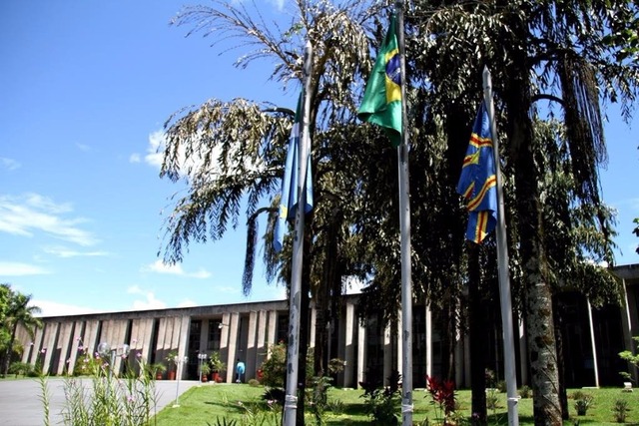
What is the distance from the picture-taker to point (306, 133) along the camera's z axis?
25.1 feet

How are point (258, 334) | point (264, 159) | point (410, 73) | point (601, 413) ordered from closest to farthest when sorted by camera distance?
point (410, 73) < point (264, 159) < point (601, 413) < point (258, 334)

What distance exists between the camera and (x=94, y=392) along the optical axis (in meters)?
5.74

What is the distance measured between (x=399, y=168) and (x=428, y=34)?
3613 millimetres

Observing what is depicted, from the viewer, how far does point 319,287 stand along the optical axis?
59.8 ft

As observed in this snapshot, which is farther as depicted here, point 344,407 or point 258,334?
point 258,334

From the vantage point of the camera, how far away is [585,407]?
63.4 ft

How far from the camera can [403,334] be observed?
252 inches

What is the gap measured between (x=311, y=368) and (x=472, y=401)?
562 inches

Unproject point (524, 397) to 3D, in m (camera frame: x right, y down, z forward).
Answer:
(8.80, 7.93, 24.73)

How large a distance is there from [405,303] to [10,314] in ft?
184

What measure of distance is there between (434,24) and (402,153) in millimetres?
3673

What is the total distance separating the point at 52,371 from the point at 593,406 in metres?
52.4

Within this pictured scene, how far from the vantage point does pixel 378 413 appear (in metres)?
13.6

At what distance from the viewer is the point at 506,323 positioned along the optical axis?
7.13m

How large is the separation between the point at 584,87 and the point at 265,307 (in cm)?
3893

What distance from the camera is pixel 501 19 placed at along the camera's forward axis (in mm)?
9195

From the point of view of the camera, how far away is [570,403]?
2189 cm

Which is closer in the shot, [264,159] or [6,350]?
[264,159]

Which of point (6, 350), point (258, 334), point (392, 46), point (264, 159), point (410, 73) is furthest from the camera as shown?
point (6, 350)

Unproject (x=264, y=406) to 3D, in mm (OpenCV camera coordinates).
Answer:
(-1715, 5996, 17844)

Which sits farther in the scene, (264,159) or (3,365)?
(3,365)

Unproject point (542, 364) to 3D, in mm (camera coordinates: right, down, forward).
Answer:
(2931, 1993, 7570)
